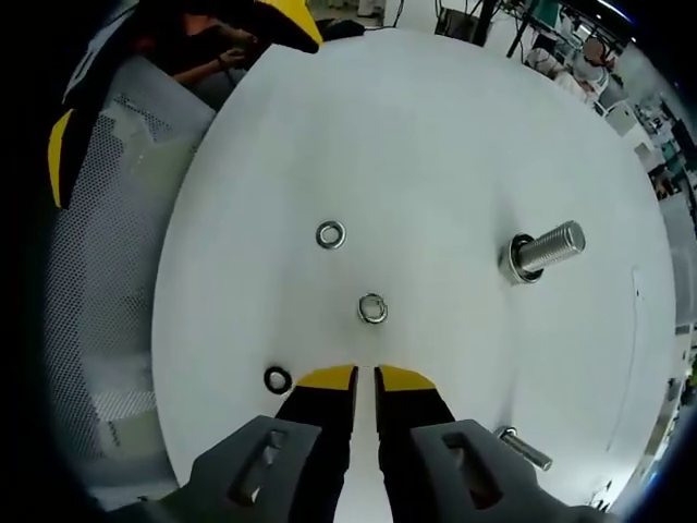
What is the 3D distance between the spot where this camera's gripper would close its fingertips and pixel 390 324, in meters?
0.033

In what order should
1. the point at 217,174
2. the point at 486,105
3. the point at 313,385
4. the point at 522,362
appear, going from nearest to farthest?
the point at 313,385 → the point at 522,362 → the point at 217,174 → the point at 486,105

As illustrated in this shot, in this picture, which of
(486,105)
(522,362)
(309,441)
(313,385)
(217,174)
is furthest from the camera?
(486,105)

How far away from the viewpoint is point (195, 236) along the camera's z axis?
0.151 metres

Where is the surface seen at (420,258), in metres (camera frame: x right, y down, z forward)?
(0.041, -0.005, 0.145)

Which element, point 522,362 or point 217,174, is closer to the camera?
point 522,362

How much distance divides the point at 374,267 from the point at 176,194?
20.3 centimetres

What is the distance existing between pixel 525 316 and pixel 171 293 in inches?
10.75

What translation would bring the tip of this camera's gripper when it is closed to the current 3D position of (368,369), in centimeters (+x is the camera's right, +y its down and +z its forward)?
(0.3, 0.0, 0.3)

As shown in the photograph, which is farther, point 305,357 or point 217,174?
point 217,174

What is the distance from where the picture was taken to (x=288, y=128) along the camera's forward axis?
17.4cm

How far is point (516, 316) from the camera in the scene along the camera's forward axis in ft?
0.440

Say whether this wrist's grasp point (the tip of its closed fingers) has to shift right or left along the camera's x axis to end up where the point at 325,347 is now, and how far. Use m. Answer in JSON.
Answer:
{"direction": "left", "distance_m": 0.023}

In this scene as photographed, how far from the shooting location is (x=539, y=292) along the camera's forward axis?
0.452 feet

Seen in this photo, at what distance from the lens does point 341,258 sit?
145 mm

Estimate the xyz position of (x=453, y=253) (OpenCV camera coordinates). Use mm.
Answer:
(65, -9, 145)

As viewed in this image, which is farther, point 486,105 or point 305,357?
point 486,105

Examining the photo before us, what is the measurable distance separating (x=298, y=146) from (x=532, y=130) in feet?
0.876

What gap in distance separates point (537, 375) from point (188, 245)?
0.962 ft

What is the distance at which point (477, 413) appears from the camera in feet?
0.390

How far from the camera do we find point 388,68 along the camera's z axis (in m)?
0.201

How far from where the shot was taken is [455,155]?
165 mm

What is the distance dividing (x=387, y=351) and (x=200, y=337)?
0.428ft

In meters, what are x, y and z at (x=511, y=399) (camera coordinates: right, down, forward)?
(0.113, 0.097, 0.120)

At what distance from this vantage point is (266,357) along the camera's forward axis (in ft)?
0.429

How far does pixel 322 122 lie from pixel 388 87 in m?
0.089

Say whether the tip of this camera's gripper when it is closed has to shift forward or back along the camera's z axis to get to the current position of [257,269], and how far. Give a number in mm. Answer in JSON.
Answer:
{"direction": "forward", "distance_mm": 19}
